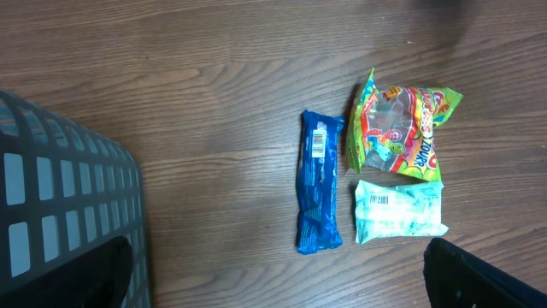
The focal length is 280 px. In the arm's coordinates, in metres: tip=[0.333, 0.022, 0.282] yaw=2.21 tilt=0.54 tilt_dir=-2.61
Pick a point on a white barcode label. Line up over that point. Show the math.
White barcode label: at (318, 133)
Spot straight below the gripper: (260, 196)
Gap right in the image: about 0.073 m
Gap up in the image: about 0.084 m
Image right, in the arm's axes = (cos(yaw), sin(yaw)) = (cos(2.21), sin(2.21)) = (-0.597, 0.803)
Image up, in the arm's axes = (-sin(yaw), cos(yaw)) = (-0.803, -0.597)
Move = gap right * image right + gap up * image up = 0.073 * (-0.597, 0.803) + 0.084 * (-0.803, -0.597) = (-0.111, 0.008) m
Goal = tip + move = (0.333, 0.022) + (-0.111, 0.008) = (0.222, 0.030) m
Distance to move = sqrt((-0.111)^2 + 0.008^2) = 0.111 m
Lined up before moving (within 0.02 m)? 0.111 >= 0.02, so no
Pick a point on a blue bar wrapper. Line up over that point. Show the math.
Blue bar wrapper: at (320, 238)
Spot straight below the gripper: (260, 196)
Gap right in the image: about 0.076 m
Gap up in the image: about -0.050 m
Image right, in the arm's axes = (cos(yaw), sin(yaw)) = (cos(2.21), sin(2.21)) = (-0.597, 0.803)
Image up, in the arm's axes = (-sin(yaw), cos(yaw)) = (-0.803, -0.597)
Move = gap right * image right + gap up * image up = 0.076 * (-0.597, 0.803) + (-0.050) * (-0.803, -0.597) = (-0.005, 0.091) m
Goal = tip + move = (0.333, 0.022) + (-0.005, 0.091) = (0.328, 0.113) m
Distance to move = sqrt((-0.005)^2 + 0.091^2) = 0.091 m
Lined up before moving (within 0.02 m)? 0.091 >= 0.02, so no
